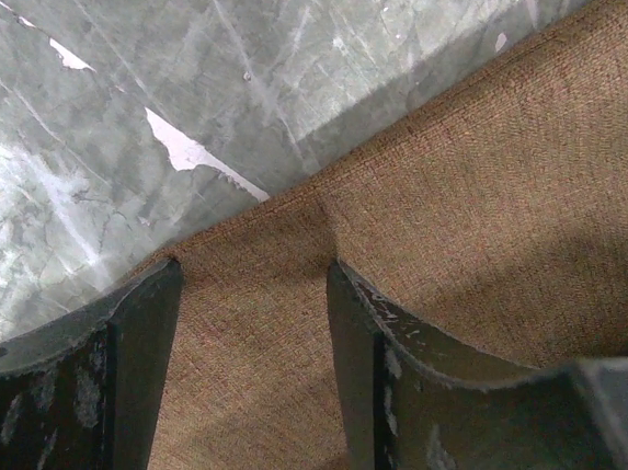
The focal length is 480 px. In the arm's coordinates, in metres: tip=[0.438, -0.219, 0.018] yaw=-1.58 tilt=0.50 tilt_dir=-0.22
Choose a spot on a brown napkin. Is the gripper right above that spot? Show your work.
Brown napkin: at (527, 211)
Where the gripper would land: (250, 264)
Gap right in the image: about 0.090 m
Gap up in the image: about 0.016 m
Image right, in the arm's axes = (cos(yaw), sin(yaw)) = (cos(-1.58), sin(-1.58)) = (-0.009, -1.000)
Image up, in the arm's axes = (-sin(yaw), cos(yaw)) = (1.000, -0.009)
Move = gap right * image right + gap up * image up = 0.090 * (-0.009, -1.000) + 0.016 * (1.000, -0.009) = (0.015, -0.090) m
New position = tip + move = (0.438, -0.219) + (0.015, -0.090) = (0.453, -0.309) m
Distance to move = sqrt(0.015^2 + (-0.090)^2) = 0.091 m
Lined up (within 0.02 m)? 0.091 >= 0.02, so no
